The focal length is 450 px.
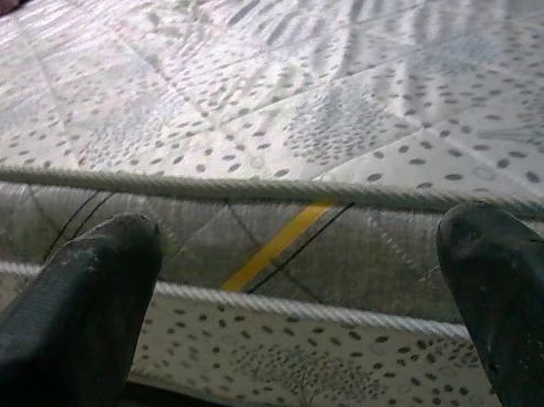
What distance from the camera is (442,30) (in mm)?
412

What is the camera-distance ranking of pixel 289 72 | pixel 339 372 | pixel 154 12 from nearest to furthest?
pixel 339 372 < pixel 289 72 < pixel 154 12

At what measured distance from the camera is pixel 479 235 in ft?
0.28

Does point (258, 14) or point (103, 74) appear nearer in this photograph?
point (103, 74)

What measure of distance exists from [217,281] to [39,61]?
0.40 metres

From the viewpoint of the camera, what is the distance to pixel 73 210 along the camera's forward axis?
0.957 feet

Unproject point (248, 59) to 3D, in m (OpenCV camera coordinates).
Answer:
(-0.022, -0.134, 0.420)

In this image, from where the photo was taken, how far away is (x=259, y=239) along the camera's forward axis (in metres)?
0.26

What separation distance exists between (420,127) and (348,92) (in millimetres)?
74

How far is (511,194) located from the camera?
8.78 inches

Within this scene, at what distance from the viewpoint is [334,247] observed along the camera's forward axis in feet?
0.80

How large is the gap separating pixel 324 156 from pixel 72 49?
410 mm

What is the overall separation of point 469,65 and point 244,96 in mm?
174

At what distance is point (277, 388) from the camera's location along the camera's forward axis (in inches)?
12.90

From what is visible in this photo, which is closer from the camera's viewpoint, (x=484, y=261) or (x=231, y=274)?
(x=484, y=261)

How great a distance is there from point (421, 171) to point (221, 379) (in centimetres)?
21.6

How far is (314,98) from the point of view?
13.16 inches

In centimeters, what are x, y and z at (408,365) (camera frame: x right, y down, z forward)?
(8.1, 9.7, 26.6)

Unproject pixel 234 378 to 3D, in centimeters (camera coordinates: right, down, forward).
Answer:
(-2.8, 13.1, 33.4)

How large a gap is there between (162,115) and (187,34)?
0.20m

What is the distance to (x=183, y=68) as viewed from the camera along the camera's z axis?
0.43 meters

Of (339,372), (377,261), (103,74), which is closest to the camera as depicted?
(377,261)

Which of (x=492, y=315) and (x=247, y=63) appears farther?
(x=247, y=63)
